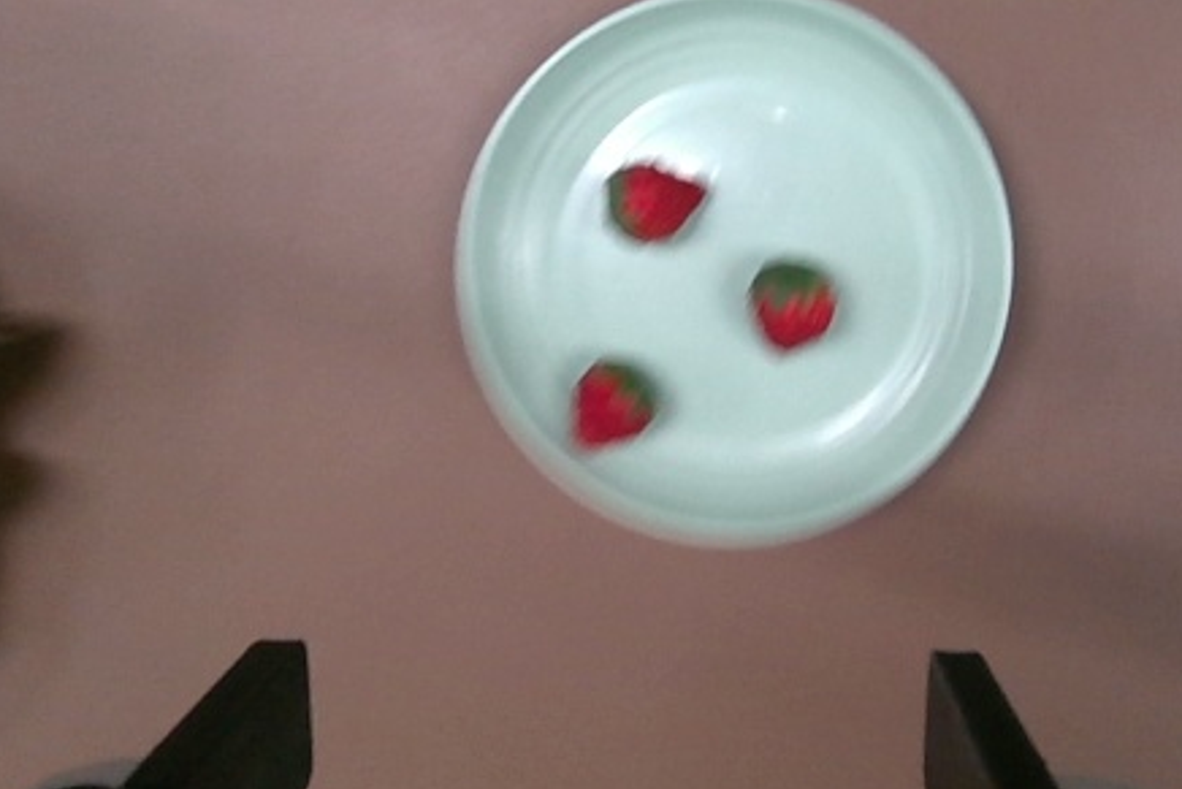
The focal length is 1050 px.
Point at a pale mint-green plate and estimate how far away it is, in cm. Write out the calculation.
Pixel: (844, 158)
Edges: (456, 264), (1009, 264)
Apparent size = 1009 - 456 = 553 px
True size ≈ 19.8 cm
Depth = focal length * true size / apparent size = 1050 * 19.8 / 553 = 37.6 cm
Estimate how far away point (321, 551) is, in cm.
43.8
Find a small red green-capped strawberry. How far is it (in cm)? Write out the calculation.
Pixel: (795, 302)
Edges: (778, 260), (810, 340)
Apparent size = sqrt((810 - 778)^2 + (340 - 260)^2) = 86 px
True size ≈ 3.1 cm
Depth = focal length * true size / apparent size = 1050 * 3.1 / 86 = 37.8 cm
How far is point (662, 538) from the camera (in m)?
0.418
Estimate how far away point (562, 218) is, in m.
0.400
